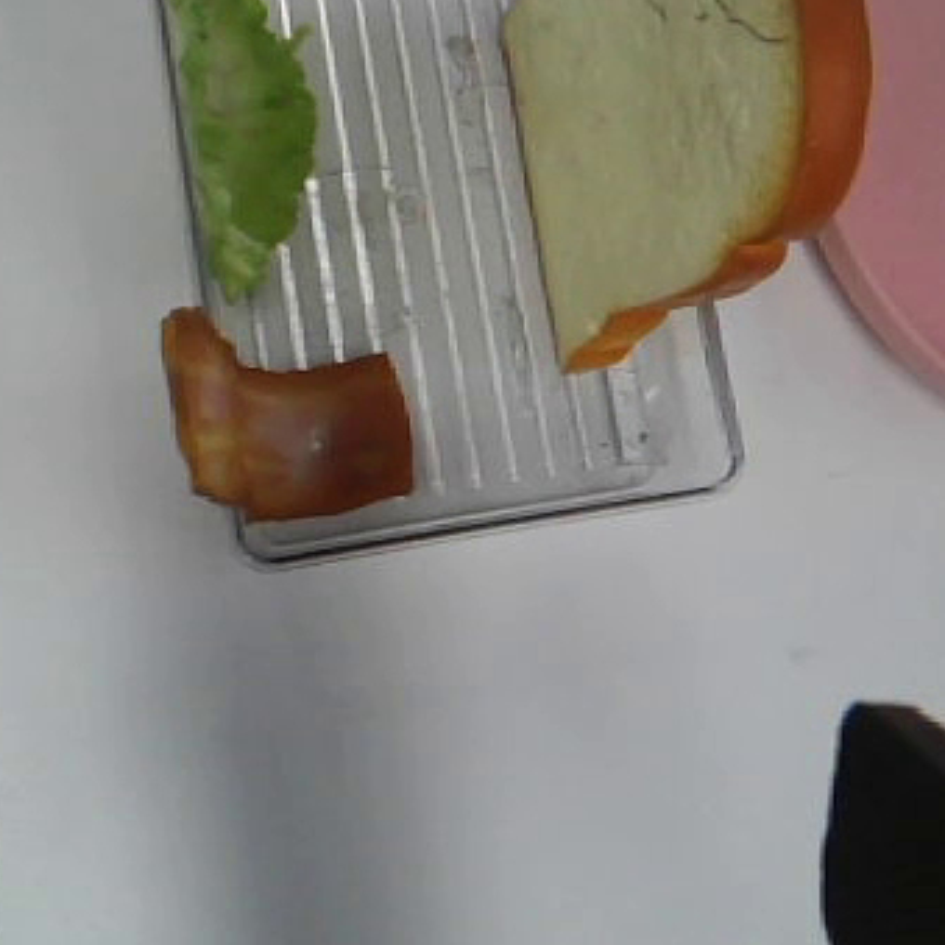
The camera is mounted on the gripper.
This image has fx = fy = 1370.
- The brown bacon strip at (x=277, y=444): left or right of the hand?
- Left
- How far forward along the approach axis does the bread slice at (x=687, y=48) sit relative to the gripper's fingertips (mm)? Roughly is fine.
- ~227 millimeters
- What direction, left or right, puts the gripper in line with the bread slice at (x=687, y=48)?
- Right
